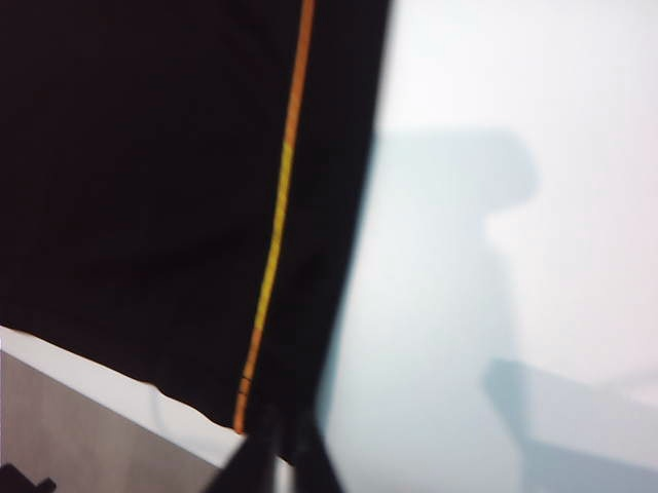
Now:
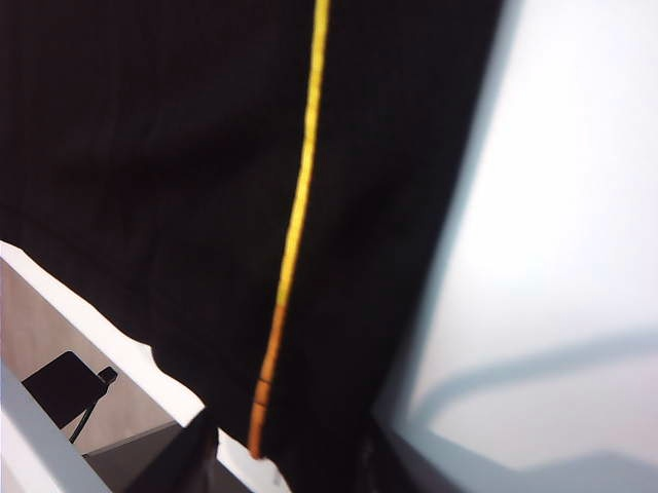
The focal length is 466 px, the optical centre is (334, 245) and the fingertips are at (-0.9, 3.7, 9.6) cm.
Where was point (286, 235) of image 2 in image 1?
[261, 287]
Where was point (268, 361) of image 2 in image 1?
[249, 365]
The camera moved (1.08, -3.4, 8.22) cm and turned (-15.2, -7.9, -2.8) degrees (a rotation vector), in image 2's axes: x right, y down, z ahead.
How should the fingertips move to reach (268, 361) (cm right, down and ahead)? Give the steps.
Same point in image 1: (249, 365)
Lens distortion: small
With the camera's turn undone = (249, 365) rotated by (15.2, 7.9, 2.8) degrees = (314, 235)
Parallax in y = 235 - 361 = -126 px
Pixels from centre = 235 - 245 = -10 px
Depth = (focal length × move down - pixels from centre × move ahead) / parallax = (466 × (-3.4) - (-10) × 8.22) / (-126) = (-1584.4 - (-82.2)) / (-126) = -1502.2 / (-126) = 11.9 cm
Right of the camera = (x - centre x) × depth / focal length = (268 - 334) × 11.9 / 466 = -1.7 cm
Down from the camera = (y - centre y) × depth / focal length = (361 - 245) × 11.9 / 466 = 3.0 cm
Offset = (right, down, depth) - fingertips = (-1.7, 3.0, 11.9) - (-0.9, 3.7, 9.6) = (-0.8, -0.7, 2.3) cm
If I closed now, would that point be between the fingertips? no
